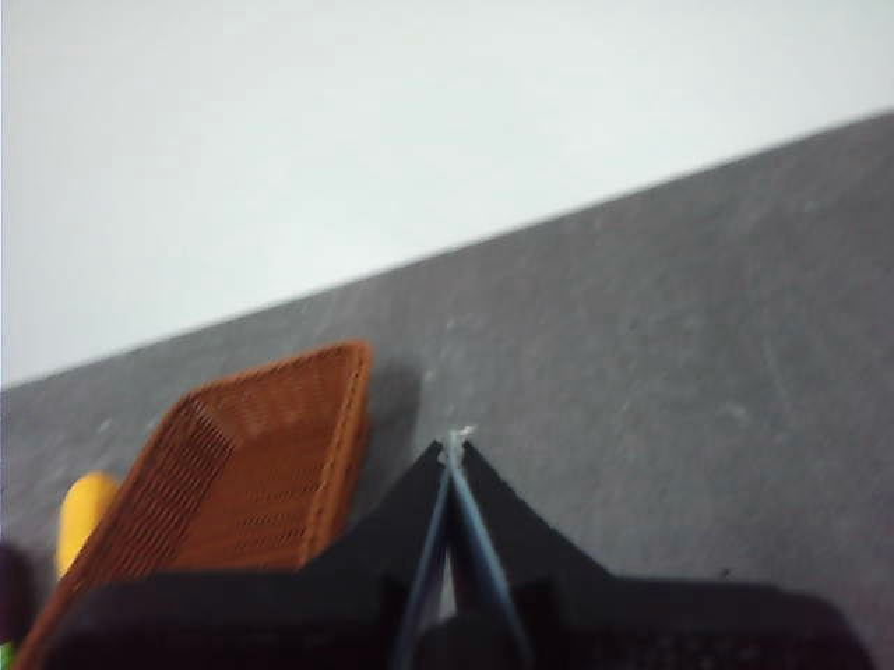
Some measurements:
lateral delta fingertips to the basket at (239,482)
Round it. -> Left by 18 cm
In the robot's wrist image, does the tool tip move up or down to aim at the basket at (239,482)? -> Down
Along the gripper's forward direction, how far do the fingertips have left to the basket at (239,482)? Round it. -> Roughly 33 cm
